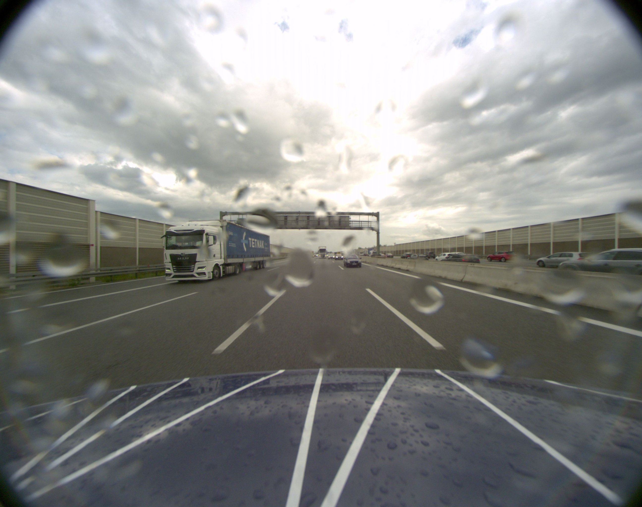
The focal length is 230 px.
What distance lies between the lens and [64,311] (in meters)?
7.38

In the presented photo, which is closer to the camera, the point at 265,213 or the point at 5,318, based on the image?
the point at 5,318

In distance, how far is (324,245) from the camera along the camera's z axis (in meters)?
78.2

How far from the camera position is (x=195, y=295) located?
9565 millimetres

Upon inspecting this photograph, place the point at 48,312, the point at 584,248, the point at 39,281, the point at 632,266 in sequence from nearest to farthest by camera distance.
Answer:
the point at 48,312 < the point at 632,266 < the point at 39,281 < the point at 584,248

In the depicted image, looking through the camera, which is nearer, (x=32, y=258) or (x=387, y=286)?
(x=387, y=286)

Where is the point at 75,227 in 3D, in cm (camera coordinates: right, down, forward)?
(-1584, -186, 1446)

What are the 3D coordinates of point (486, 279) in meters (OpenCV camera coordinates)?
(6.92, 0.98, 9.49)

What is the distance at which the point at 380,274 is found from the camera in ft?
54.6

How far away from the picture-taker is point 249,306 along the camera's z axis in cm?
741

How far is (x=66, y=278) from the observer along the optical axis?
41.2 feet

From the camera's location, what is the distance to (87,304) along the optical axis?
8390mm

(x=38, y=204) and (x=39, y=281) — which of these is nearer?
(x=39, y=281)

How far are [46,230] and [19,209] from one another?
1474 millimetres

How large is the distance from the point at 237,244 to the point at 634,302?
738 inches

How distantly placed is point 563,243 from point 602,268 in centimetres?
3128

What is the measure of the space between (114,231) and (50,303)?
15.8 meters

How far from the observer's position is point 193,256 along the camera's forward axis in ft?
42.7

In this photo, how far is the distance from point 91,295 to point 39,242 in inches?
255

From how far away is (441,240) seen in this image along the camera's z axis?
7198 cm

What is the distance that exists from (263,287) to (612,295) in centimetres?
1172

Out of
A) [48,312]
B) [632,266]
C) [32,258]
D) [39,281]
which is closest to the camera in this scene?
[48,312]

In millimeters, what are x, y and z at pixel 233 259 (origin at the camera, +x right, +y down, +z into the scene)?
(-6658, 256, 16842)
